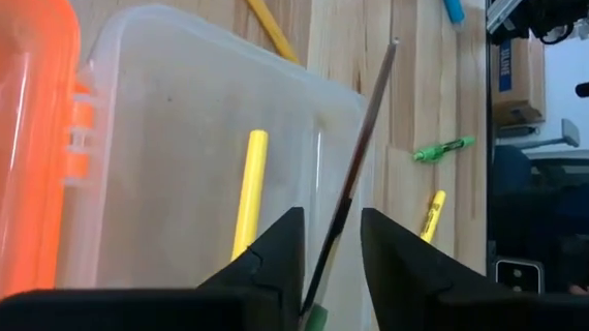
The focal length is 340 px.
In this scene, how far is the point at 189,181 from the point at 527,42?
3435mm

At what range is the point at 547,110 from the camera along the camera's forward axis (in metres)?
2.911

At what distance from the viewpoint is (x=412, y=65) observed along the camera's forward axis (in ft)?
0.958

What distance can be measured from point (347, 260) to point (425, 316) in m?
0.162

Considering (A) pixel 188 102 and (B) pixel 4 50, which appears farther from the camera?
(A) pixel 188 102

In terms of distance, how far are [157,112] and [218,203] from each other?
4.8 cm

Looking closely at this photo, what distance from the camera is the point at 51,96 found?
11.2cm

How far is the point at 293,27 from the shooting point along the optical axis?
19.6 cm

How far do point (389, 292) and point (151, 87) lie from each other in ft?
0.390

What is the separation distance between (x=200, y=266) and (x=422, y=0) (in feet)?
0.996

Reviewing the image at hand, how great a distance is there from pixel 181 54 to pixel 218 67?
0.018 metres

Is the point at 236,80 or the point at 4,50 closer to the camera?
the point at 4,50

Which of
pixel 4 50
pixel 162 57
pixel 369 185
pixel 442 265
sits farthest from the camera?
pixel 369 185

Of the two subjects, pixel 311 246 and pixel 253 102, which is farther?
pixel 311 246

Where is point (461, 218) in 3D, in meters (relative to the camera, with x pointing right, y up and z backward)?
(0.178, -0.057, -0.348)

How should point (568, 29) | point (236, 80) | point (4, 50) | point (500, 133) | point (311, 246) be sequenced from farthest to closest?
1. point (500, 133)
2. point (568, 29)
3. point (311, 246)
4. point (236, 80)
5. point (4, 50)

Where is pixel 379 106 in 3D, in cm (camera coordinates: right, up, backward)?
(6.4, 4.5, -25.0)

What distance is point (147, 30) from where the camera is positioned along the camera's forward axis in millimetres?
140

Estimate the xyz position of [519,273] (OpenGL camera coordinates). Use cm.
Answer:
(25.6, -12.3, -36.7)

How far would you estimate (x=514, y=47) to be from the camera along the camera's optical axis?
110.42 inches

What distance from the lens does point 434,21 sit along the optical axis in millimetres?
326

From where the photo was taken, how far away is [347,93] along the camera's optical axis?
0.226 m

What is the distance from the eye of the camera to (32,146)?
110 mm
